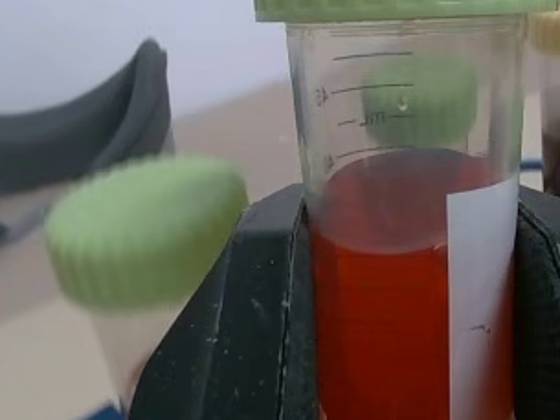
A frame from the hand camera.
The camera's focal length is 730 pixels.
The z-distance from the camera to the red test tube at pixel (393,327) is 8 cm.
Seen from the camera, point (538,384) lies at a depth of 7 cm.
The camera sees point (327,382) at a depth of 8 cm.
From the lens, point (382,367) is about 8 cm away.
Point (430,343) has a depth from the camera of 8 cm.
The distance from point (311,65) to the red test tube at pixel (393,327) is 3 cm.
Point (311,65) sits 7 cm from the camera.
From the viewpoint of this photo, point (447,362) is 8 cm away.
